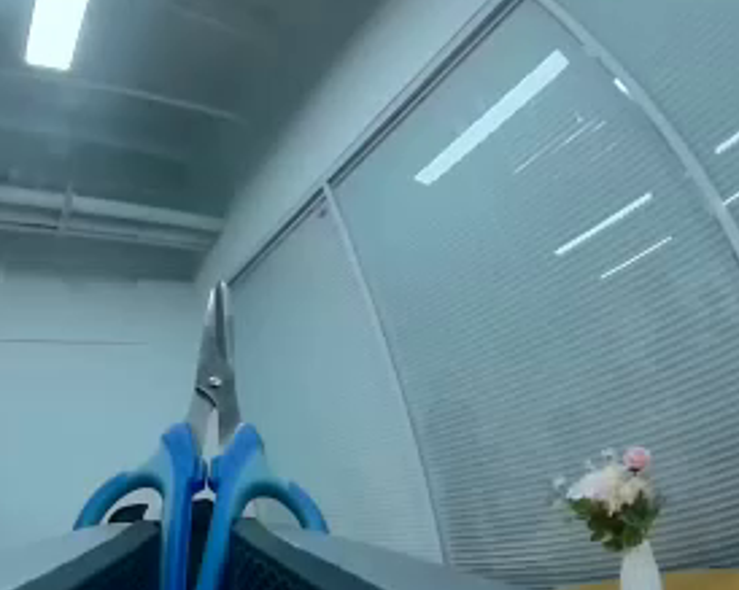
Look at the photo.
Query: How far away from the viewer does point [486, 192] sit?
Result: 139.7 centimeters
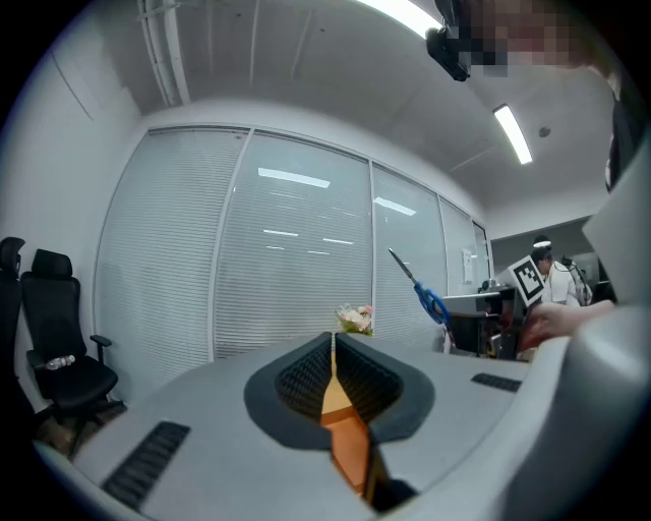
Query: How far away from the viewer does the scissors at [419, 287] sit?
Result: 23.0 centimeters
